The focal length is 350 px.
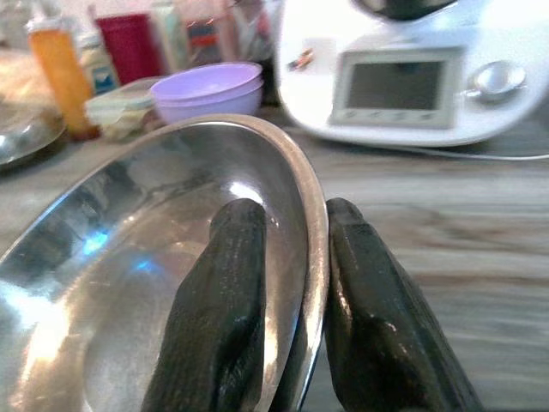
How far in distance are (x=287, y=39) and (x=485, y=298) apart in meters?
0.32

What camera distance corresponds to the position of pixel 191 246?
0.16 meters

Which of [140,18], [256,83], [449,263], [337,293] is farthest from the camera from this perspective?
[140,18]

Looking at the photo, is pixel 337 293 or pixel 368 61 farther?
pixel 368 61

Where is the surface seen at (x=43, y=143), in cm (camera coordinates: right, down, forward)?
(-30.2, -7.8, 45.5)

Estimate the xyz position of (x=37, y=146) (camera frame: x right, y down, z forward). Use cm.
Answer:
(-30.5, -7.3, 44.7)

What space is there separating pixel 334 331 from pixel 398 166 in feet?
0.94

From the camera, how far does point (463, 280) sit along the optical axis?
201 mm

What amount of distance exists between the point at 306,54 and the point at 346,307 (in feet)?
1.17

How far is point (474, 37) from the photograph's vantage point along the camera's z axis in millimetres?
303

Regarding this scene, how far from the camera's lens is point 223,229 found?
79mm

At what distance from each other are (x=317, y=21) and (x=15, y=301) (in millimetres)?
360

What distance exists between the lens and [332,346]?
69mm

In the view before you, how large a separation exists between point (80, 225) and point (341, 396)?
15.7 centimetres

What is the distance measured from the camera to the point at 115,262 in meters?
0.17

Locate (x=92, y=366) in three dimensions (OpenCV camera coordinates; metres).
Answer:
(-0.075, 0.067, 0.143)

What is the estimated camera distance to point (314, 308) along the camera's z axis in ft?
0.22

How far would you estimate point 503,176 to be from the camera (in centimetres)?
29.2

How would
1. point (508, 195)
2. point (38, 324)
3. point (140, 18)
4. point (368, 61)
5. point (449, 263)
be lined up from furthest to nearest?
1. point (140, 18)
2. point (368, 61)
3. point (508, 195)
4. point (449, 263)
5. point (38, 324)

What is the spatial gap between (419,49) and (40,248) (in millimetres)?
332

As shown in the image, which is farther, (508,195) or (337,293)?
(508,195)

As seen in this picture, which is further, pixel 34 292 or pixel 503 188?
pixel 503 188

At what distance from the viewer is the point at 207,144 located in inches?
6.08
